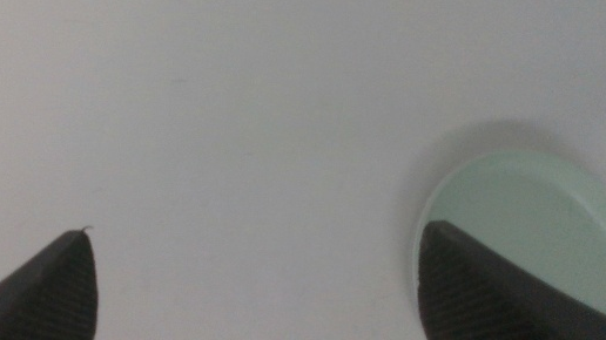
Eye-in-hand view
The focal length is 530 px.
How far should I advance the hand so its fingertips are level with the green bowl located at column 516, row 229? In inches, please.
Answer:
It's 10.2 in.
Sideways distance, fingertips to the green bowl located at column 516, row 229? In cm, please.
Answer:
Best guess: 21.2 cm to the right.
